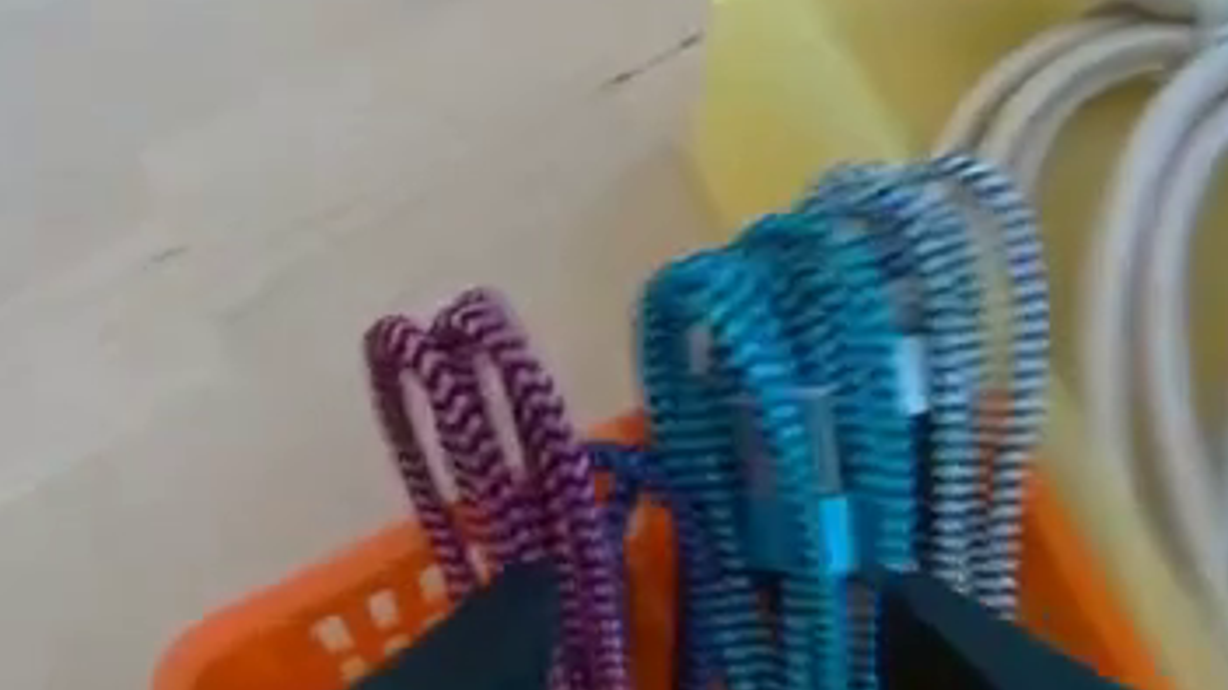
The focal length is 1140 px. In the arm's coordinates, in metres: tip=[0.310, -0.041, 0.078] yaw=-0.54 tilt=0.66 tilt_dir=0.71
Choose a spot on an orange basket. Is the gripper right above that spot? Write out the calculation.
Orange basket: pixel (316, 653)
Going straight down, the gripper lands at: (631, 642)
Error right in the image ≈ -0.037 m
Error up in the image ≈ 0.000 m
Image right, in the arm's axes = (cos(yaw), sin(yaw)) = (cos(-0.54), sin(-0.54)) = (0.858, -0.514)
Image up, in the arm's axes = (-sin(yaw), cos(yaw)) = (0.514, 0.858)
Move = error right × image right + error up × image up = -0.037 × (0.858, -0.514) + 0.000 × (0.514, 0.858) = (-0.032, 0.019) m
Goal = tip + move = (0.310, -0.041) + (-0.032, 0.019) = (0.278, -0.022) m
Length of the move = √((-0.032)² + 0.019²) = 0.037 m
Lined up (within 0.02 m)? 0.037 ≥ 0.02, so no
